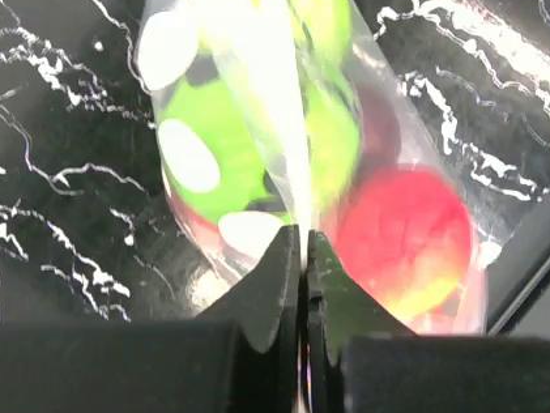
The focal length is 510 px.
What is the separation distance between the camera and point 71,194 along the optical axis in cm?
33.8

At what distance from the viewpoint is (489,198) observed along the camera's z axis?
330mm

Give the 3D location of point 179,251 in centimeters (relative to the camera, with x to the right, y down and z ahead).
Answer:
(-6.2, 2.9, 33.9)

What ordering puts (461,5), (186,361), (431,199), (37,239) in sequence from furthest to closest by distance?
(37,239) > (461,5) > (431,199) > (186,361)

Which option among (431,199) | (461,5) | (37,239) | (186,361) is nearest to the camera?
(186,361)

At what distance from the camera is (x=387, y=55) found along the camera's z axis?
1.060ft

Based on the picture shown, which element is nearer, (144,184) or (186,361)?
(186,361)

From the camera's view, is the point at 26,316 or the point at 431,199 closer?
the point at 431,199

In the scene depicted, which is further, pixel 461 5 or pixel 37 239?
pixel 37 239

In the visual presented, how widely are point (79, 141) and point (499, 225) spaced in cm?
28.1

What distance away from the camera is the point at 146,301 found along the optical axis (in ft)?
1.125

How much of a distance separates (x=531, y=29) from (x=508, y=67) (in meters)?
0.029

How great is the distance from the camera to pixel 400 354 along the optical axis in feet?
0.110

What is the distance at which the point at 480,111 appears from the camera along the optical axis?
0.325 meters

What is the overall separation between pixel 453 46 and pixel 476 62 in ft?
0.059

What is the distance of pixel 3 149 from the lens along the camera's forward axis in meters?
0.337

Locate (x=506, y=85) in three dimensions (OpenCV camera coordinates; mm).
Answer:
(153, -80, 322)

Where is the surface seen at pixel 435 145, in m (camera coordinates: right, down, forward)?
(0.106, -0.040, 0.328)

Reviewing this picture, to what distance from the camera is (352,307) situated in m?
0.090

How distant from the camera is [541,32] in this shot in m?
0.318

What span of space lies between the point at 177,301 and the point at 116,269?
0.144 ft

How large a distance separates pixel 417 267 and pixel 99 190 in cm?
22.1

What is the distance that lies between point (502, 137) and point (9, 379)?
13.44 inches
